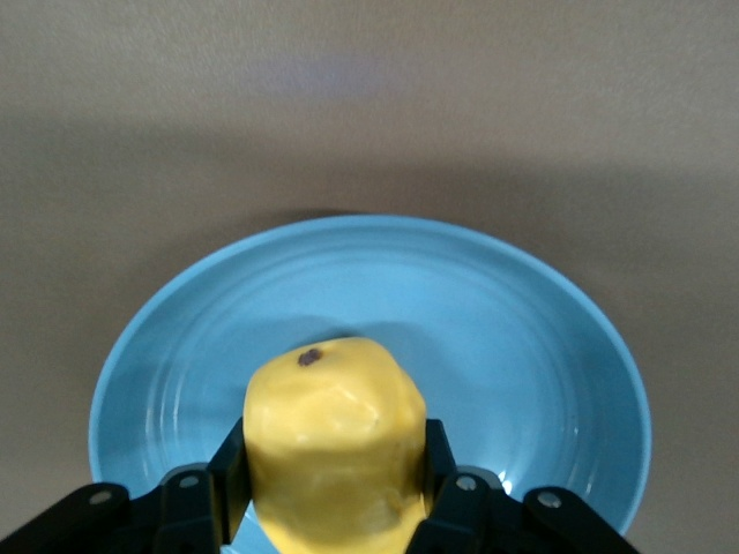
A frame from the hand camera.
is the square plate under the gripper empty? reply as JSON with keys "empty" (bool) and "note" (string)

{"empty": false, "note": "The plate is round, not square, and there is a lumpy object over it between the gripper fingers."}

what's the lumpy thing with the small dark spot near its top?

It looks like a yellow toy fruit or vegetable, maybe a potato.

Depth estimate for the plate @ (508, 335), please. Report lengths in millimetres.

159

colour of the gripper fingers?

Black

